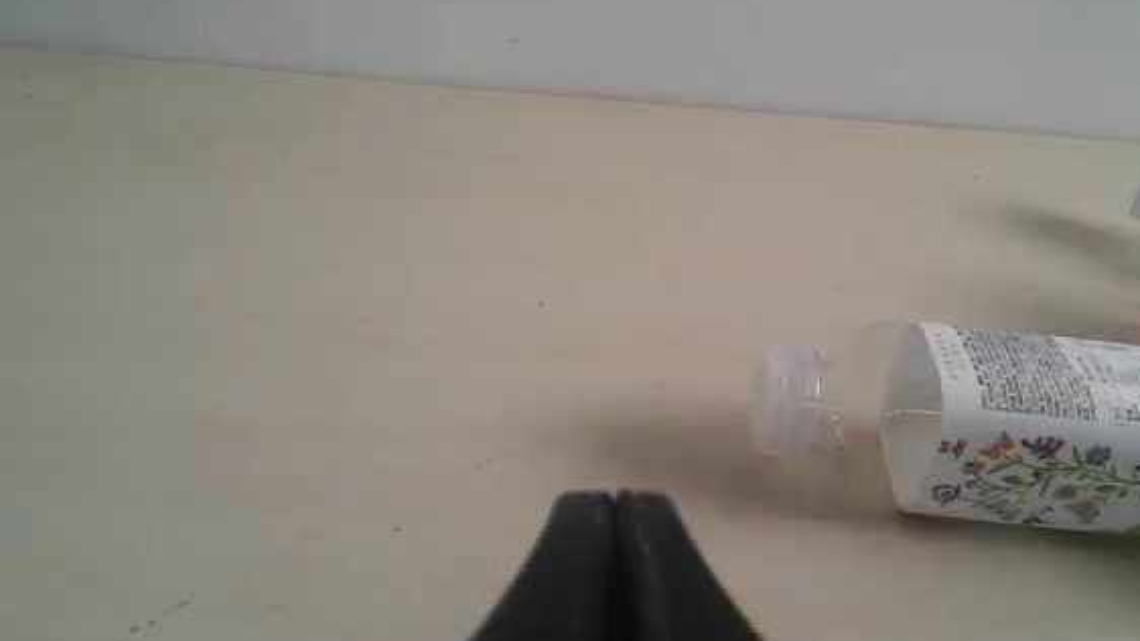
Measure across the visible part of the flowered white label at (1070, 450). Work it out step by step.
Real size ≈ 6.9 cm
Edge pixels: (1063, 531), (1082, 339)
Size in the image = √((1082 - 1063)² + (531 - 339)²) = 193 px
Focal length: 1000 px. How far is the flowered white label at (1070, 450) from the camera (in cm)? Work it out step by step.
Depth = focal length · real size / size in the image = 1000 · 6.9 / 193 = 35.8 cm
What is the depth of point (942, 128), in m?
0.690
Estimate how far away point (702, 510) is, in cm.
36.5
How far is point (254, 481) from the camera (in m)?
0.354
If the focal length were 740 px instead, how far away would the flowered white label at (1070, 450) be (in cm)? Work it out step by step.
Depth = focal length · real size / size in the image = 740 · 6.9 / 193 = 26.5 cm
